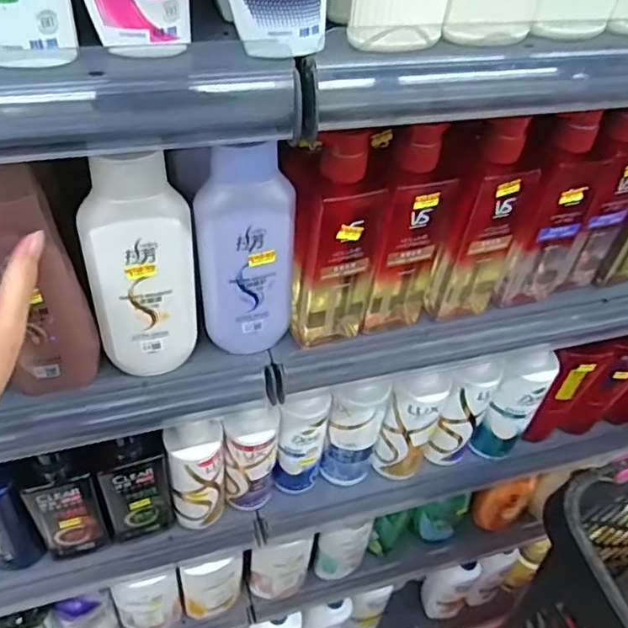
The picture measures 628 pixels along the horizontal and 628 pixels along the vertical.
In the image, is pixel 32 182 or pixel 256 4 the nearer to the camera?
pixel 256 4

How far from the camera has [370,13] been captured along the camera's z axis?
33.8cm

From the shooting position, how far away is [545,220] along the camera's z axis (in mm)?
548

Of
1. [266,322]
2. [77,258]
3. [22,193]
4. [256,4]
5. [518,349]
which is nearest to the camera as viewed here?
[256,4]

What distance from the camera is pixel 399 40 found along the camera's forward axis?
34.4 cm

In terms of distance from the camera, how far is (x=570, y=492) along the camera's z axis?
0.737 meters

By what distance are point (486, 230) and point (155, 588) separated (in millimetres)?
704

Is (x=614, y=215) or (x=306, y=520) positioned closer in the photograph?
(x=614, y=215)

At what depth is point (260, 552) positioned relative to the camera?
0.954 metres

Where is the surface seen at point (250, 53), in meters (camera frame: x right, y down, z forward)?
(-0.037, -0.151, 0.336)

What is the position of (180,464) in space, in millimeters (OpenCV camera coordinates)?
(-144, 161, 656)

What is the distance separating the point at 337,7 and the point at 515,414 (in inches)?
24.21

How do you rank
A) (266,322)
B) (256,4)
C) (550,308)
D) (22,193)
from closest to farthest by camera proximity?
(256,4)
(22,193)
(266,322)
(550,308)

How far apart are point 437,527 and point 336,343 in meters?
0.627

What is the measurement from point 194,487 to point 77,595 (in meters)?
0.276

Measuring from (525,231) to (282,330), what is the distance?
0.241m

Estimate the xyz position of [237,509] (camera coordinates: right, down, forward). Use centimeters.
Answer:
(-10.0, 25.4, 80.2)

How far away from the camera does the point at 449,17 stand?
0.357m

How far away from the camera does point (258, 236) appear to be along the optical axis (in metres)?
0.448

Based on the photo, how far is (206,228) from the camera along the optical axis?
43.8 cm

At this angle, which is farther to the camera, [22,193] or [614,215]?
[614,215]

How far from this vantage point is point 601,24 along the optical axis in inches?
15.51

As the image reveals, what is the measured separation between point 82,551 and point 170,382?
1.067 ft
